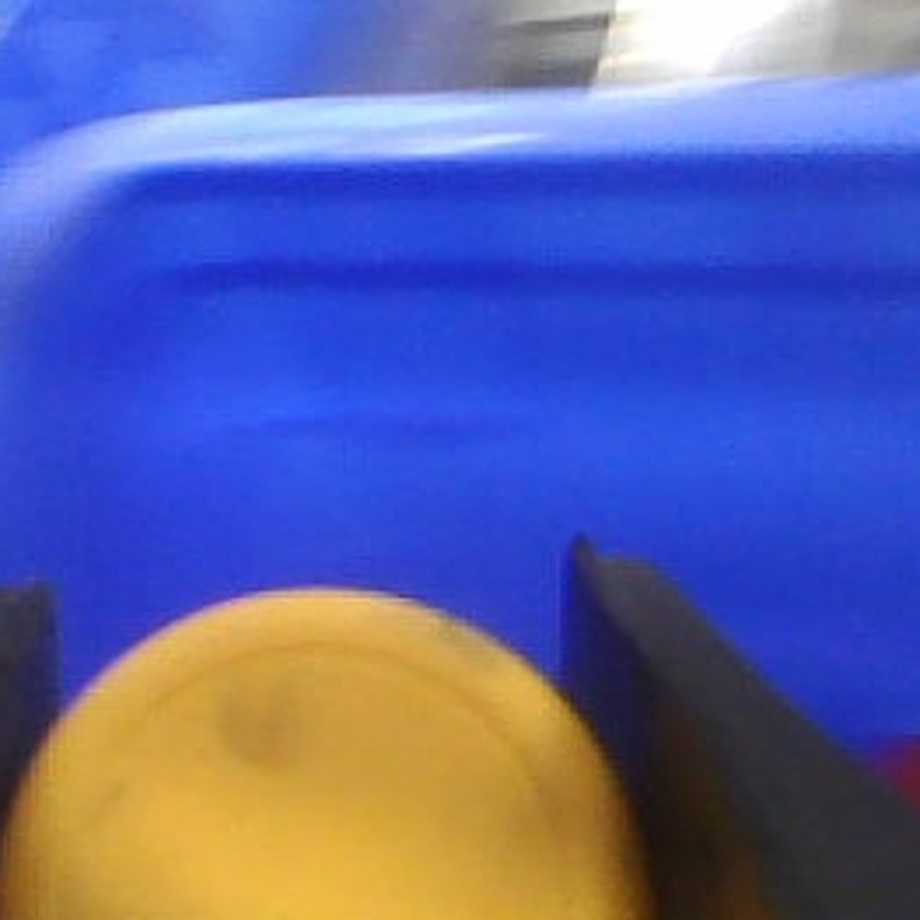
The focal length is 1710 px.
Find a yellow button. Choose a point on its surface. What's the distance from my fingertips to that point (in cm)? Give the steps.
Where the fingertips would meet: pixel (310, 702), depth ≈ 11.7 cm
Yellow button: pixel (323, 869), depth ≈ 8.9 cm
Forward = object depth - fingertip depth = 8.9 - 11.7 = -2.8 cm
Right of the fingertips ≈ 0.1 cm
Down from the fingertips ≈ 0.1 cm
Distance = √(forward² + right² + down²) = √((-2.8)² + 0.1² + 0.1²) = 2.8 cm
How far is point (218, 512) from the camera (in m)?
0.372
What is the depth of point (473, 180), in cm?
29.5
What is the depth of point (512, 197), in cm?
29.6
